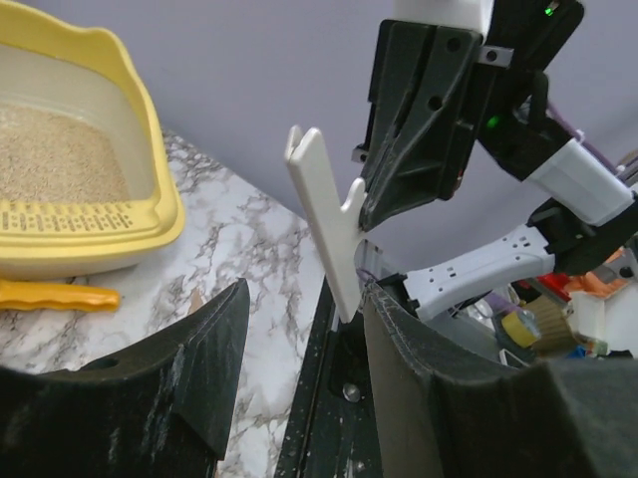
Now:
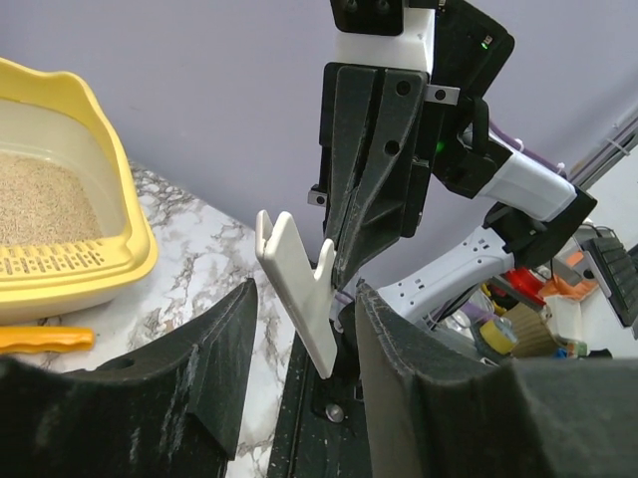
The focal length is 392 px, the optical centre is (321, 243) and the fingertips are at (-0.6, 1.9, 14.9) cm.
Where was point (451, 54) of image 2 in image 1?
[512, 20]
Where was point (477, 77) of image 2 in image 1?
[538, 47]
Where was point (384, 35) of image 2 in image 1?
out of view
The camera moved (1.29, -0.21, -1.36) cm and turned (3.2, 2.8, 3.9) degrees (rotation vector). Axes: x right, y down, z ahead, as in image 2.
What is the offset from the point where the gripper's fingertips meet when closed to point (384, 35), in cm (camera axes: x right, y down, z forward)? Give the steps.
Match in image 1: out of view, so can't triangulate
Depth by eye ~ 21.1 cm
Right of the camera ~ 3.4 cm
Down from the camera ~ -11.4 cm
Offset = (right, down, depth) - fingertips = (3.4, -11.4, 21.1) - (-0.6, 1.9, 14.9) = (4.0, -13.3, 6.2) cm
Would closing now pinch that exact spot? no
